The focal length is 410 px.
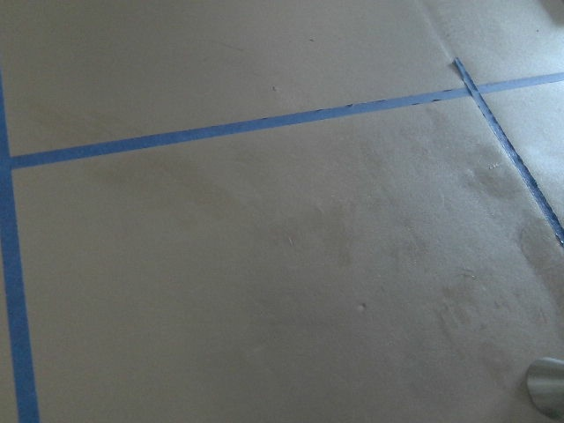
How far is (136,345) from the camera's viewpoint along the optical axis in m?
0.24

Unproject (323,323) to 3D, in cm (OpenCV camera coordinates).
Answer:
(2.7, 7.3, 27.2)

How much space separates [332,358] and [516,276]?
0.542ft

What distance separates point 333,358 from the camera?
264 millimetres

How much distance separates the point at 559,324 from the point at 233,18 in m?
0.37

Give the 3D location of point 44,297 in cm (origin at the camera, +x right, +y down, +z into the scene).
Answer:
(-14.2, 5.0, 24.4)

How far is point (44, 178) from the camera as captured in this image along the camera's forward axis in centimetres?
27.4

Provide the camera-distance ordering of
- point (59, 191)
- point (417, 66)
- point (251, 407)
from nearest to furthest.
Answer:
1. point (251, 407)
2. point (59, 191)
3. point (417, 66)

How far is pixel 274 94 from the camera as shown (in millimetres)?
343

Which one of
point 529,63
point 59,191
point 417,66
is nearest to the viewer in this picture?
point 59,191

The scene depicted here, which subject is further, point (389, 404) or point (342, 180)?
point (342, 180)

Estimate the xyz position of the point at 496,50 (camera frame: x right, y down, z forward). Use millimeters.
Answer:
(225, -171, 428)

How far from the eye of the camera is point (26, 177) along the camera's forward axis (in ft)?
0.89

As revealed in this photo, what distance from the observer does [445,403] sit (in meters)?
0.27

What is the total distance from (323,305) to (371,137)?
0.495ft

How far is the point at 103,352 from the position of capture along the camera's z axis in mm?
239

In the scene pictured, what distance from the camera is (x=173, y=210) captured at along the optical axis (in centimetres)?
28.3

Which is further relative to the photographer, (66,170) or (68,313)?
(66,170)

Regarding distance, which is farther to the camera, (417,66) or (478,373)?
(417,66)

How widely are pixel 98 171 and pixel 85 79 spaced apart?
0.08m

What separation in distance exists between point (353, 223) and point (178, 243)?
12.8 centimetres

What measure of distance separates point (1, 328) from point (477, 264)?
32.2 centimetres

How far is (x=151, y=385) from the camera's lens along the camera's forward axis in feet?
0.78
